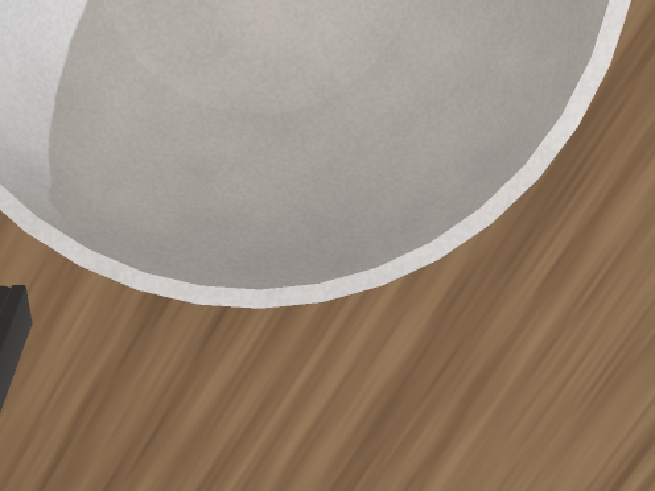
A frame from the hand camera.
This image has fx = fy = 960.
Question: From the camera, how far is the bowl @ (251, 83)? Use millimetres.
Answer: approximately 177 millimetres

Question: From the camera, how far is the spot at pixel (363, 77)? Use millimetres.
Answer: approximately 177 millimetres

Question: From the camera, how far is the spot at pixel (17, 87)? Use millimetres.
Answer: approximately 156 millimetres

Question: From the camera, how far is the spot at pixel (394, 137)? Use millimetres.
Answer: approximately 170 millimetres

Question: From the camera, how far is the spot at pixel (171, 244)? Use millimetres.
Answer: approximately 155 millimetres

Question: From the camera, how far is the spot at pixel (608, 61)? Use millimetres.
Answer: approximately 140 millimetres

